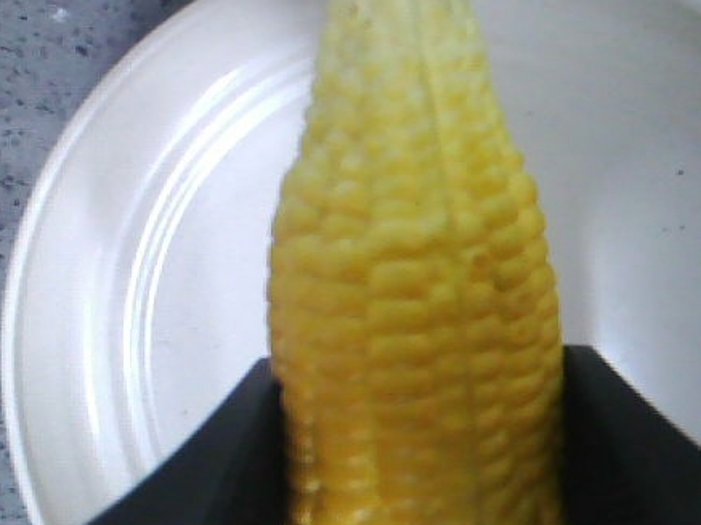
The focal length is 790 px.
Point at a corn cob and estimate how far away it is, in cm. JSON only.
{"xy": [417, 339], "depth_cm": 9.4}
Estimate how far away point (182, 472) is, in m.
0.08
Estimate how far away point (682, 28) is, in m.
0.13
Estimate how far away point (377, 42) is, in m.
0.10
